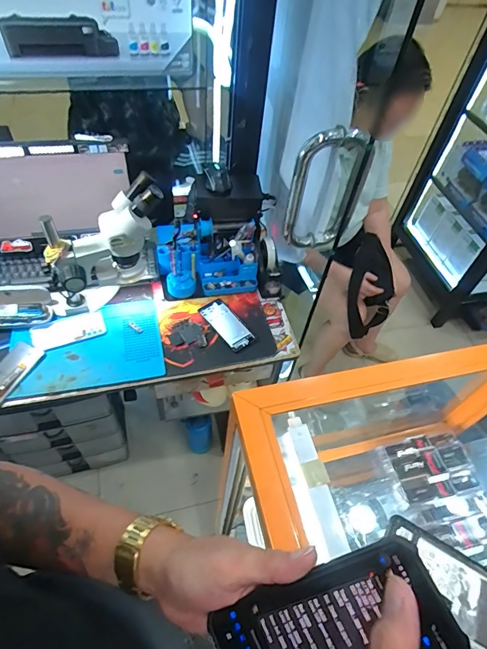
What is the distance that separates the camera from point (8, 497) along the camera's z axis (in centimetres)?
34.9

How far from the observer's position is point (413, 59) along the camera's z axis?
981 millimetres

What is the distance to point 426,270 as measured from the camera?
2.20 metres

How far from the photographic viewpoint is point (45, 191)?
0.86 metres

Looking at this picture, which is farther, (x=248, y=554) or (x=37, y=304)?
(x=37, y=304)

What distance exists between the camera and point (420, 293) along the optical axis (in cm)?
224.1

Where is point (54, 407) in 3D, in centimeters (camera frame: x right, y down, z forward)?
(-50.6, 22.2, 105.2)

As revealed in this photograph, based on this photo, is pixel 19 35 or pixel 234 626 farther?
pixel 19 35

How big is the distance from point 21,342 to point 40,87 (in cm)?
58.4

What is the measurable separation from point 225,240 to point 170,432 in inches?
31.84

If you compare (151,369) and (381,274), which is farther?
(381,274)

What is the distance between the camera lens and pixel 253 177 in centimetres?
99.8

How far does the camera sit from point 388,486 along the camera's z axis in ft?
2.09

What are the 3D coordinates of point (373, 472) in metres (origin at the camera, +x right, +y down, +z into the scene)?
(0.218, 0.249, 0.659)

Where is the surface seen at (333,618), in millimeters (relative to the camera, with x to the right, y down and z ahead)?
(55, 180, 238)

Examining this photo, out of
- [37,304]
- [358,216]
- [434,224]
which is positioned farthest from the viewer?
[434,224]

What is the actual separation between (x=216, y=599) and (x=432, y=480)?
50.8cm

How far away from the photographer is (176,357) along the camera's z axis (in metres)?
0.93

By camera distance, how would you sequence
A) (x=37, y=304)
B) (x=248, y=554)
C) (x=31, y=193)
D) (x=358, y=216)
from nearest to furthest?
(x=248, y=554) → (x=31, y=193) → (x=37, y=304) → (x=358, y=216)

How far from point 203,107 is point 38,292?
124.6 cm

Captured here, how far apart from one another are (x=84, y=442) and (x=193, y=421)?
34.9cm

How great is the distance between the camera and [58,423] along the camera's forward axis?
1117 mm

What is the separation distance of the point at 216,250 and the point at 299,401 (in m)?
0.68
